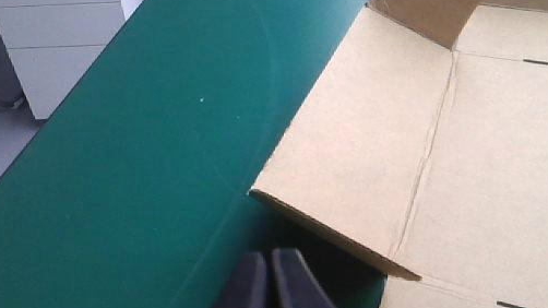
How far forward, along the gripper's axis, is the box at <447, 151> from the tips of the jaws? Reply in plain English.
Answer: Ignoring sideways offset, the box at <447, 151> is ahead of the fingertips along the gripper's pointing direction by 28.0cm.
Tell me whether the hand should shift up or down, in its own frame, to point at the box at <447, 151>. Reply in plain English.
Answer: In the end effector's frame, pointing straight at the box at <447, 151> requires the gripper to move down.
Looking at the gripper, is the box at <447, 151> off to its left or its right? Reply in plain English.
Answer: In the photo, the box at <447, 151> is found to the right of the gripper.
